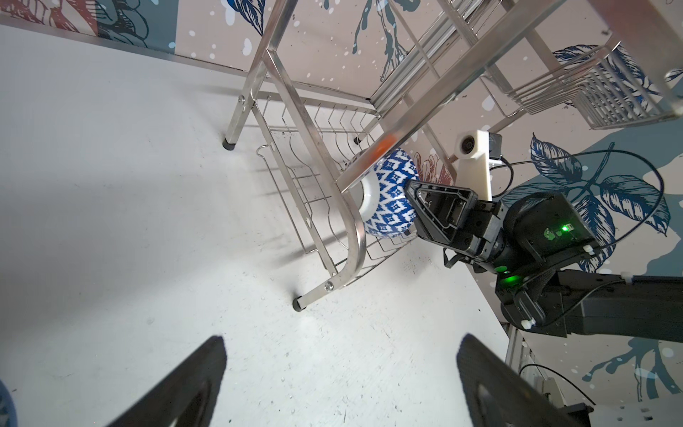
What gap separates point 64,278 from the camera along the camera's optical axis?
0.190 m

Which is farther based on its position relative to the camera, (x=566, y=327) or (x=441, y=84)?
(x=566, y=327)

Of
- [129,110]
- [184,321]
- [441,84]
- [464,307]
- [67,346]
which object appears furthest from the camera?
[464,307]

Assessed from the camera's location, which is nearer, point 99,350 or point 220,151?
point 99,350

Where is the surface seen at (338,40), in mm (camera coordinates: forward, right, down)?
(536, -3, -351)

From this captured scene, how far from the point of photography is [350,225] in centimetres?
20.6

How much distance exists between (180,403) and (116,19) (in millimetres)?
453

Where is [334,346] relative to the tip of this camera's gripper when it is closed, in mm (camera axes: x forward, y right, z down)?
(211, -6, 113)

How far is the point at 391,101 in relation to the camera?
77.0 cm

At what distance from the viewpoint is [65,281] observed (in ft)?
0.621

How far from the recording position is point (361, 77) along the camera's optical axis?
2.215 ft

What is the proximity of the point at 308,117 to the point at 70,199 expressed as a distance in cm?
22.3

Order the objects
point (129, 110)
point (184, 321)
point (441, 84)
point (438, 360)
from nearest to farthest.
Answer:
point (441, 84), point (184, 321), point (129, 110), point (438, 360)

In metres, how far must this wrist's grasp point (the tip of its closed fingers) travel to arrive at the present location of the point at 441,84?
0.140

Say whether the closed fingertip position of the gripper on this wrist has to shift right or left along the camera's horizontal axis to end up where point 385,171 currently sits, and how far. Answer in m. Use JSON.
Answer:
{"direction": "right", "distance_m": 0.051}

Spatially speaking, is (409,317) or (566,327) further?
(409,317)

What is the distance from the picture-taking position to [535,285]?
295 millimetres

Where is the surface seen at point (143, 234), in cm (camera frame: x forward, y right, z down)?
(23.4, -19.2, 2.4)

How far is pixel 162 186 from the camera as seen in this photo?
10.43 inches

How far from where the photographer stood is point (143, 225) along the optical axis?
0.238 m

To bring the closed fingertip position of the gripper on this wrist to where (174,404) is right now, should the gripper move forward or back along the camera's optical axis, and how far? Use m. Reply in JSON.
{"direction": "back", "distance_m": 0.027}

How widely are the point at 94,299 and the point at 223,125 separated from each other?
24.4 cm

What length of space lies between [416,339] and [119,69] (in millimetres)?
550

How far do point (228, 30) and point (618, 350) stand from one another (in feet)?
3.282

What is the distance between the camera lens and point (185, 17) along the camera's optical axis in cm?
35.6

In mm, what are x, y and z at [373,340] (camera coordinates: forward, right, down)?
(347, 48, 178)

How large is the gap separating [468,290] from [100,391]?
0.641 metres
